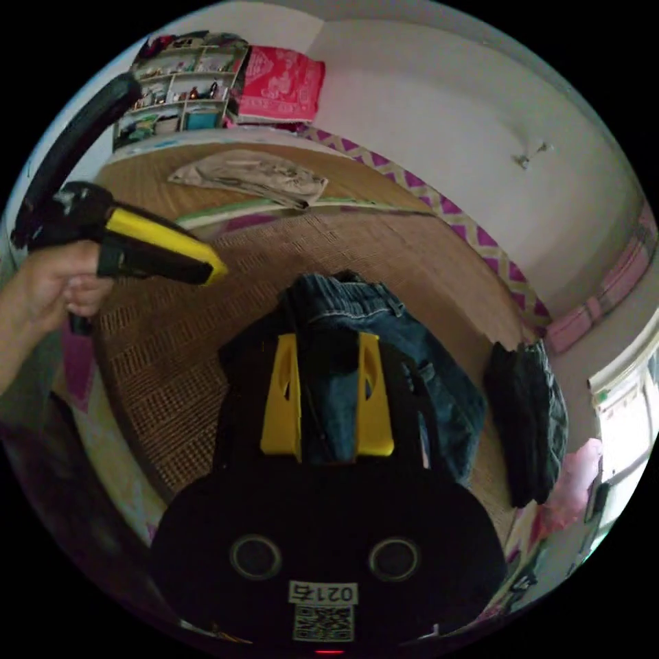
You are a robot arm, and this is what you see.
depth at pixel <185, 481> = 132 millimetres.
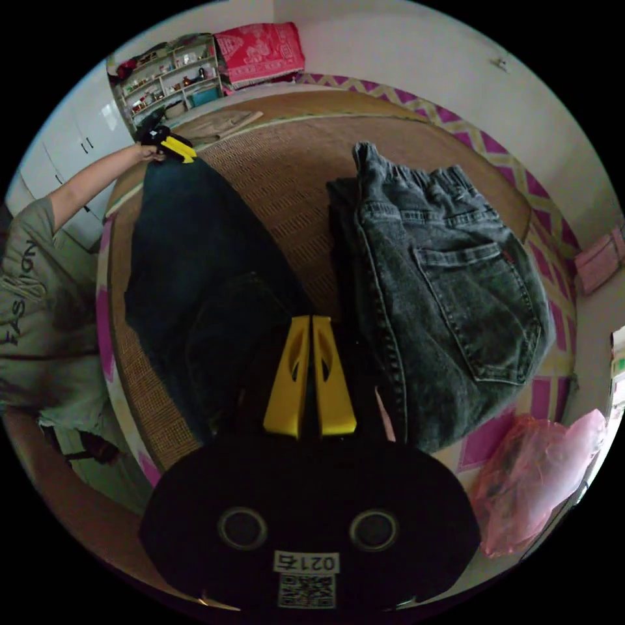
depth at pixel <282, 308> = 262 millimetres.
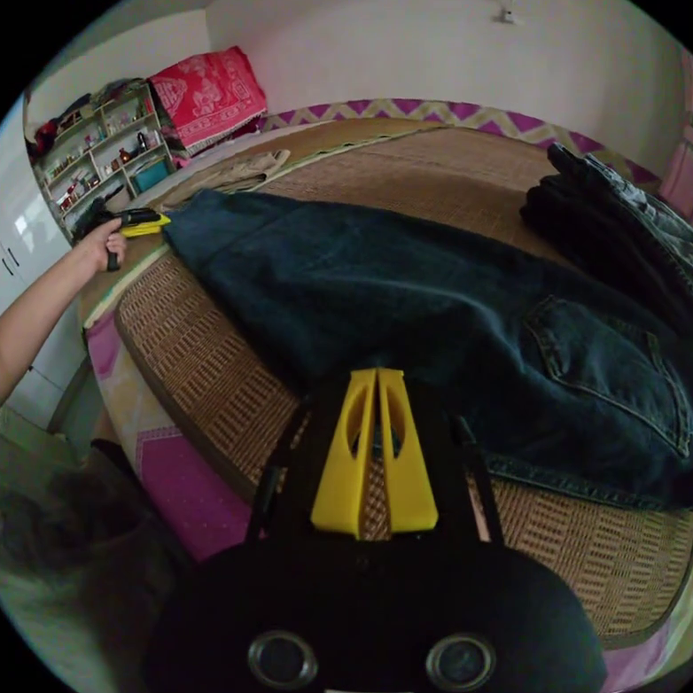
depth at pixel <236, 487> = 168 millimetres.
